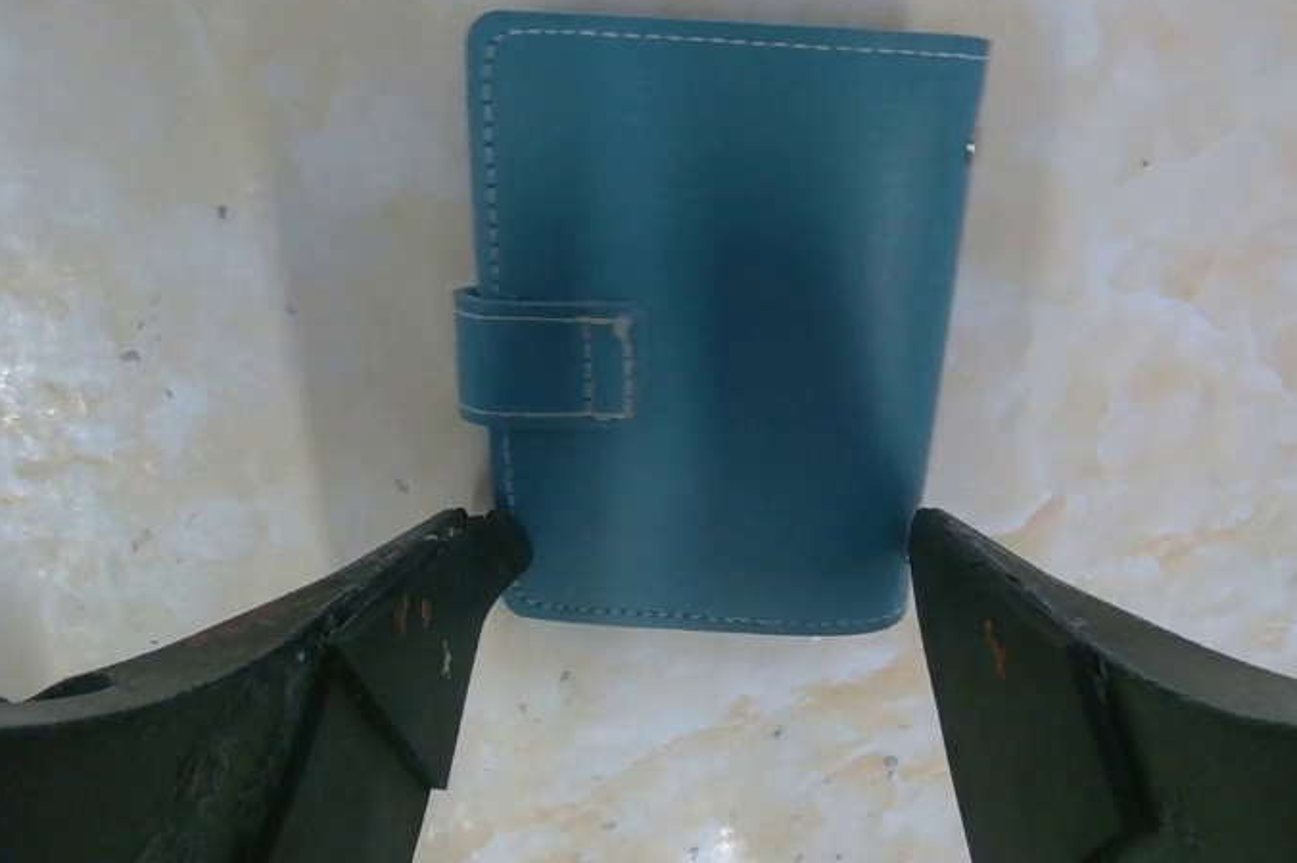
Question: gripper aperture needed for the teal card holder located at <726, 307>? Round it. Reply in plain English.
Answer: Measured across, the teal card holder located at <726, 307> comes to 0.08 m.

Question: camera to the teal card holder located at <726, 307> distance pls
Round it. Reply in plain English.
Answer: The camera is separated from the teal card holder located at <726, 307> by 0.13 m.

